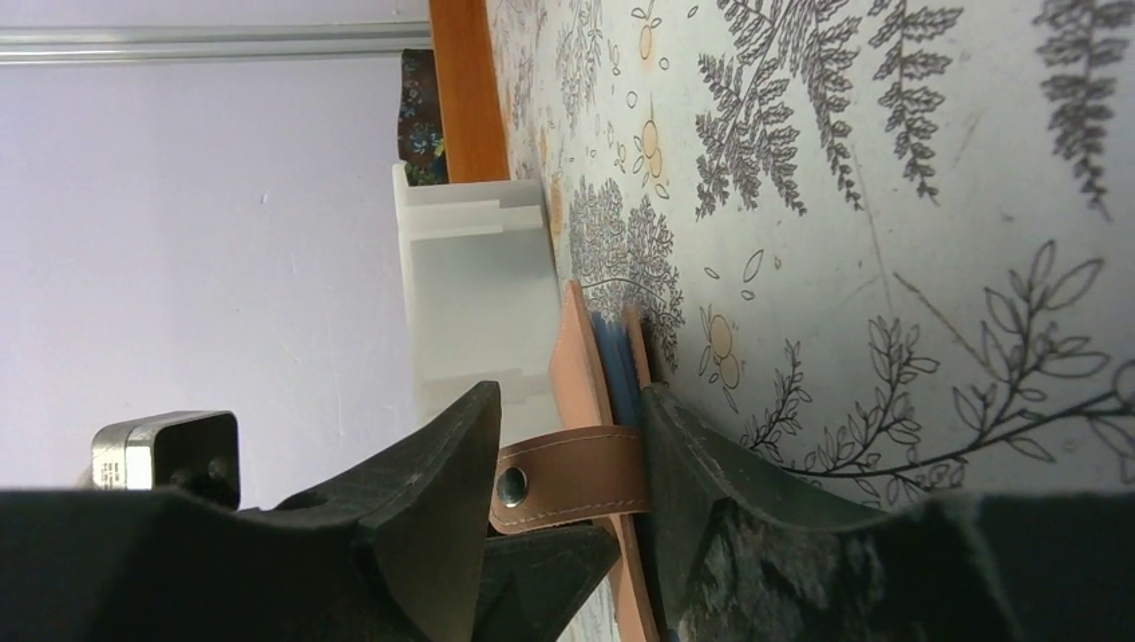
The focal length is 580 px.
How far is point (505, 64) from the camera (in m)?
0.412
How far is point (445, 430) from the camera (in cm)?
10.7
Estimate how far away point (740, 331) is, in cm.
11.6
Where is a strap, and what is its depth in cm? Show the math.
Pixel: (581, 478)
Endpoints: (558, 433), (573, 521)
Span in the image = √((573 - 558)² + (521 - 433)²) = 89 px
True span ≈ 2.3 cm
Distance = focal length · true span / span in the image = 580 · 2.3 / 89 = 15.0 cm
